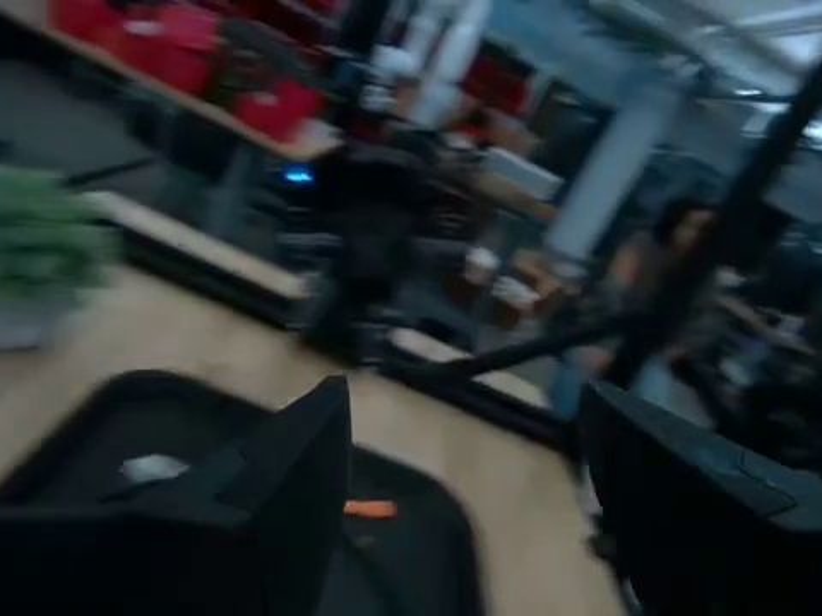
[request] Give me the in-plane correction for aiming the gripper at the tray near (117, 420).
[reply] left: 268 mm / down: 182 mm
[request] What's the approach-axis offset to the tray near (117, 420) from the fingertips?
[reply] ~299 mm
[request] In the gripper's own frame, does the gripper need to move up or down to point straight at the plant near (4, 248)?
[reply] down
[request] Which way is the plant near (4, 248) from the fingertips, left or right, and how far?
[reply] left: 328 mm
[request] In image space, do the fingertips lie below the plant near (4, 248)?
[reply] yes
